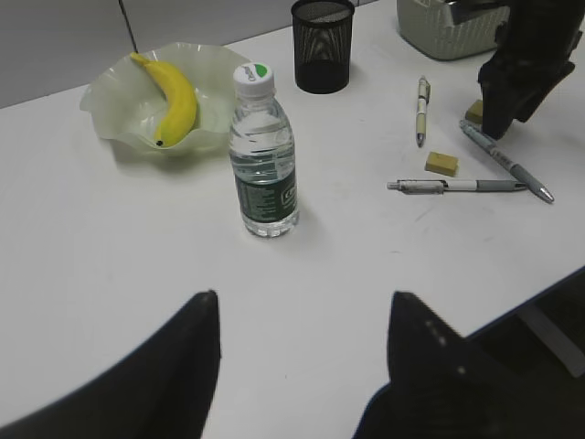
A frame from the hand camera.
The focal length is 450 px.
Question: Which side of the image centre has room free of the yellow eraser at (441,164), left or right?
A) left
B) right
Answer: A

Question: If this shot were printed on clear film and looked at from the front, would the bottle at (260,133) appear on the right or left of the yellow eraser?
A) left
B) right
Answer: A

